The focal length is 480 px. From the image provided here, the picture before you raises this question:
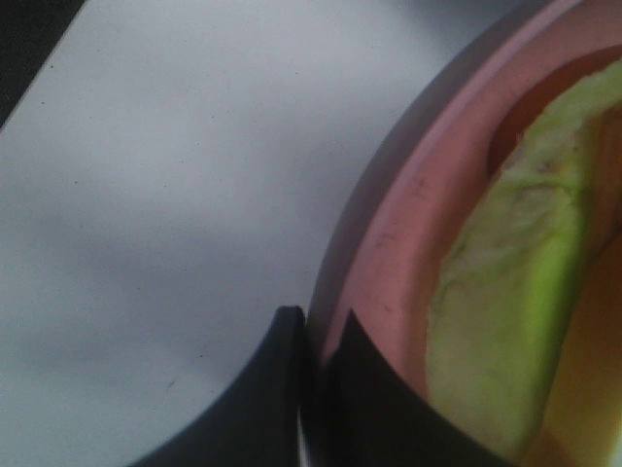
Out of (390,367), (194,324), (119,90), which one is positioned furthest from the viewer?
(194,324)

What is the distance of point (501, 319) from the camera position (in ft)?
0.409

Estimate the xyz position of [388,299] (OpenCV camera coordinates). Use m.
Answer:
(0.020, 0.021, 0.123)

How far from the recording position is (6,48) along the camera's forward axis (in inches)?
8.05

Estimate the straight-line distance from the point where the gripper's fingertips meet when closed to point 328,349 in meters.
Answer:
0.025

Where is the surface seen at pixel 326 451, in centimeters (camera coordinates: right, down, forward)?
(0.3, 4.7, 9.6)

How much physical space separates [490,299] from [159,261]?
0.605ft

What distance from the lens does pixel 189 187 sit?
0.828ft

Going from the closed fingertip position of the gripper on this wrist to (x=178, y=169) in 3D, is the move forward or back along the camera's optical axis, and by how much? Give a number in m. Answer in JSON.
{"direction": "forward", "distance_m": 0.127}

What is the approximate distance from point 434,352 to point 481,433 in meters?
0.025

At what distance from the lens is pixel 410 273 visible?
123 millimetres

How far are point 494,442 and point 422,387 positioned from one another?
2.4 centimetres

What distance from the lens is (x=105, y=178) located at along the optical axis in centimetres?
23.7

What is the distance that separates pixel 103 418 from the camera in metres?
0.275

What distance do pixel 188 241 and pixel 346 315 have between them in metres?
0.178

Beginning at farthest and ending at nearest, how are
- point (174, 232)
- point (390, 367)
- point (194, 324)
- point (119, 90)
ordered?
1. point (194, 324)
2. point (174, 232)
3. point (119, 90)
4. point (390, 367)

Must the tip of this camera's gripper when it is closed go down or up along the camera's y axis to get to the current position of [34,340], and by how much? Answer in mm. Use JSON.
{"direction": "down", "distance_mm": 32}

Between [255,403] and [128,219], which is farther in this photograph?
[128,219]

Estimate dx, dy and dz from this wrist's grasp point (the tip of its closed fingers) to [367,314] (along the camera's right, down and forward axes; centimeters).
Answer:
(1.4, -0.6, 0.2)

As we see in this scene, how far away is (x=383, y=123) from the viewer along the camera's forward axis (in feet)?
0.925

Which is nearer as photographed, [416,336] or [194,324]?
[416,336]

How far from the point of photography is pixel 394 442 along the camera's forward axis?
0.213 ft

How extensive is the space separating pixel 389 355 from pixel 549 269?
46mm

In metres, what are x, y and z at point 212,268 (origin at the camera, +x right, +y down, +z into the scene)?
(-0.055, 0.030, 0.271)

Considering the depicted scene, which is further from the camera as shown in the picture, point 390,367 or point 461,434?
point 390,367

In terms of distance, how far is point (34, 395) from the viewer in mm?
256

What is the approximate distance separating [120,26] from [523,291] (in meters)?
0.199
